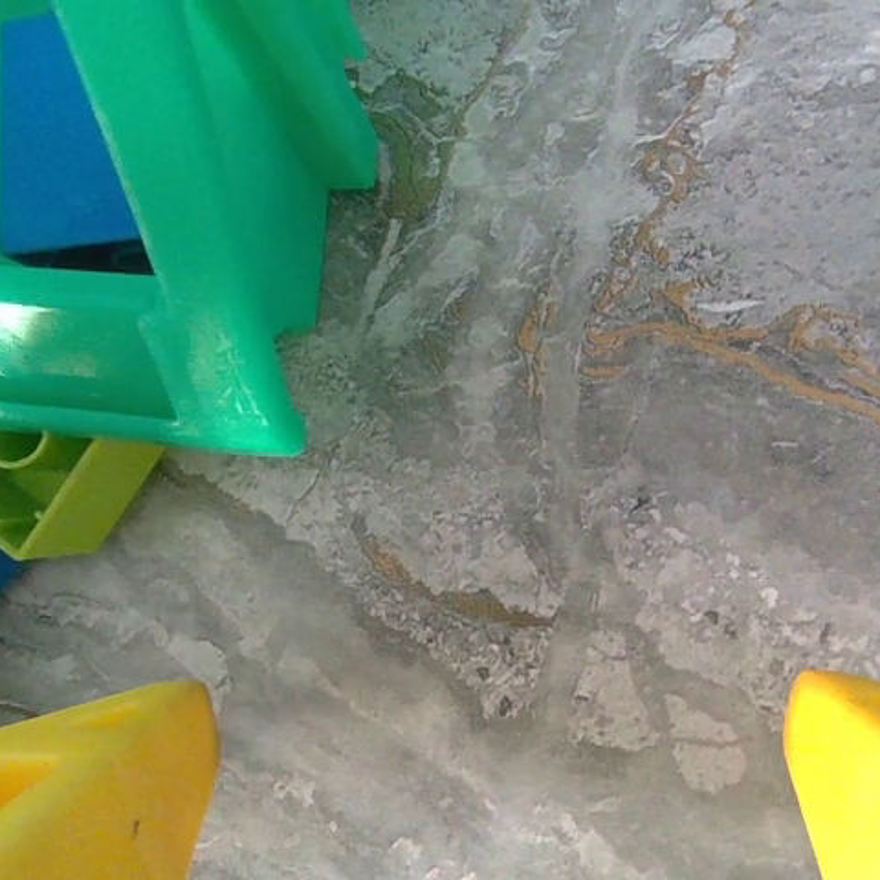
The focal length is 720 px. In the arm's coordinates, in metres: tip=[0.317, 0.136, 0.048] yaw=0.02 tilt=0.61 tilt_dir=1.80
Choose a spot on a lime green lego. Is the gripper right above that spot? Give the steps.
Lime green lego: at (44, 495)
Spot straight below the gripper: (527, 671)
Error right in the image ≈ -0.082 m
Error up in the image ≈ 0.032 m
Image right, in the arm's axes = (cos(yaw), sin(yaw)) = (cos(0.02), sin(0.02)) = (1.000, 0.020)
Image up, in the arm's axes = (-sin(yaw), cos(yaw)) = (-0.020, 1.000)
Move = error right * image right + error up * image up = -0.082 * (1.000, 0.020) + 0.032 * (-0.020, 1.000) = (-0.083, 0.030) m
Goal = tip + move = (0.317, 0.136) + (-0.083, 0.030) = (0.234, 0.166) m
Distance to move = sqrt((-0.083)^2 + 0.030^2) = 0.088 m
Lined up (within 0.02 m)? 0.088 >= 0.02, so no
